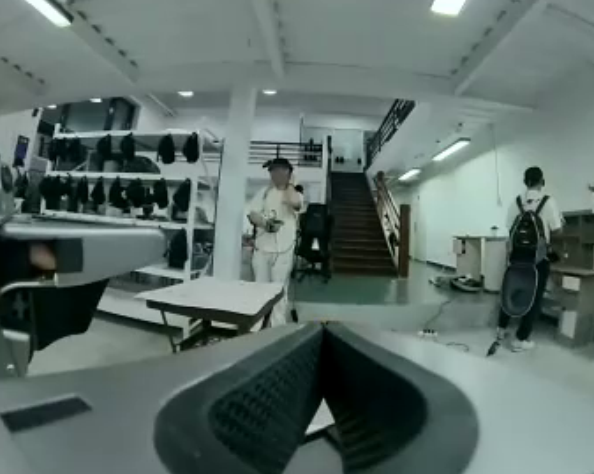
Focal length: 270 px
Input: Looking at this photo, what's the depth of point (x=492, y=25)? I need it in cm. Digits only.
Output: 141.2
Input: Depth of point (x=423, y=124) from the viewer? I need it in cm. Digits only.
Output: 357.0
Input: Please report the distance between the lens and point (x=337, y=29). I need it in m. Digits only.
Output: 1.877
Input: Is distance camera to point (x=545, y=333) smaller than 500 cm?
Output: Yes
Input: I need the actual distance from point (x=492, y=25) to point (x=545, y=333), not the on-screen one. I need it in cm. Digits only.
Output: 298.6
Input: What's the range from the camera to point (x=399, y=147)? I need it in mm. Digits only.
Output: 4380
